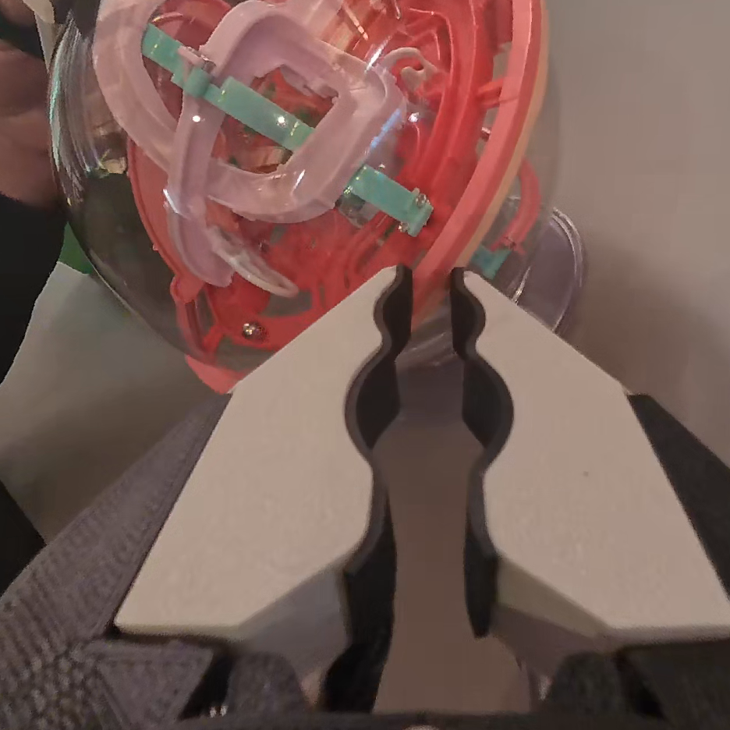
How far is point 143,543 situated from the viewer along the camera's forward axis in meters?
0.076

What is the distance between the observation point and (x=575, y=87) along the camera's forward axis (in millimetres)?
289

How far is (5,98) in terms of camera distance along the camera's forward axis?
28.3cm

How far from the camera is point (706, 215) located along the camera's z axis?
0.206m

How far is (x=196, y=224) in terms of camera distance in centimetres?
14.9

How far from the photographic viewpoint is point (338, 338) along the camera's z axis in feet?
0.353

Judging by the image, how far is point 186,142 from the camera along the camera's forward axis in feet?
0.462

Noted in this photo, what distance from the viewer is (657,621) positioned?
63 millimetres
